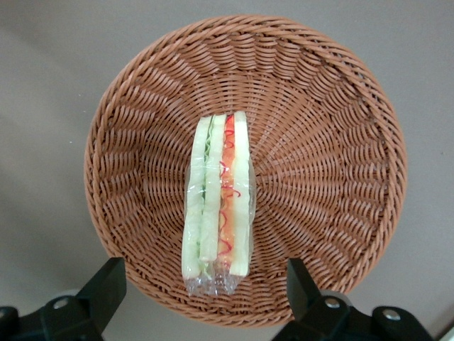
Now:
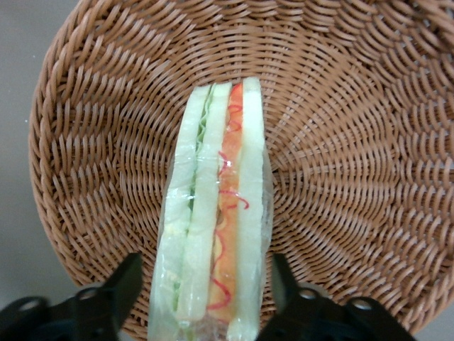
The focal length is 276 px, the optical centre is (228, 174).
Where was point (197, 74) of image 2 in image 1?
[202, 108]
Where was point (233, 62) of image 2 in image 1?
[226, 100]
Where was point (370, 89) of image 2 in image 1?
[321, 117]
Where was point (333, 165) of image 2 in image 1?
[298, 170]
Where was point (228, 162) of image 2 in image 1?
[226, 168]
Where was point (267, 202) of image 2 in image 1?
[252, 193]
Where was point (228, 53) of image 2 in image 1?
[223, 94]
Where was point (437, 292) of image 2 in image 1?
[368, 253]
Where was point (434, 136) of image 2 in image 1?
[362, 148]
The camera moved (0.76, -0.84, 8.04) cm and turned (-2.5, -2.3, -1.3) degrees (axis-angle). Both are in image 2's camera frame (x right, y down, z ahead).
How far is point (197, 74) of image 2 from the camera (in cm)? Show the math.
In image 1: (202, 108)
Lens distortion: small
With the camera's turn undone = (202, 108) rotated by (2.5, 2.3, 1.3) degrees = (215, 95)
Disparity in y = 95 - 74 = 21 px
Pixels from centre = 95 - 174 = -79 px
Depth = (focal length * move down - pixels from centre * move ahead) / disparity = (276 * (-0.84) - (-79) * 8.04) / 21 = (-231.84 - (-635.16)) / 21 = 403.32 / 21 = 19.2 cm
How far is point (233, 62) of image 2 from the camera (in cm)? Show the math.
In image 1: (226, 100)
Lens distortion: small
With the camera's turn undone = (226, 100) rotated by (2.5, 2.3, 1.3) degrees = (239, 87)
Disparity in y = 87 - 62 = 25 px
Pixels from centre = 87 - 174 = -87 px
Depth = (focal length * move down - pixels from centre * move ahead) / disparity = (276 * (-0.84) - (-87) * 8.04) / 25 = (-231.84 - (-699.48)) / 25 = 467.64 / 25 = 18.7 cm
